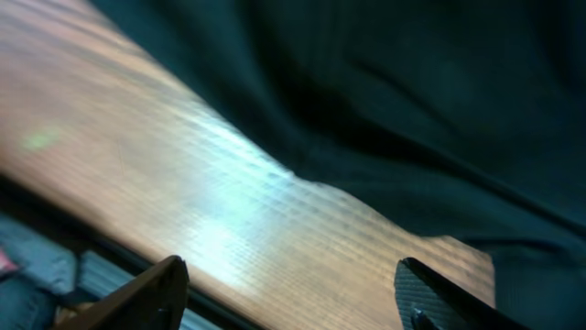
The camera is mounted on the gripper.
**In the camera's picture, would you move the gripper up or down to point at the black fabric at (409, 99)?**
It has to go up to point at the black fabric at (409, 99).

**Do I correct left or right to get aligned with the black fabric at (409, 99)?**
Pretty sure it's right.

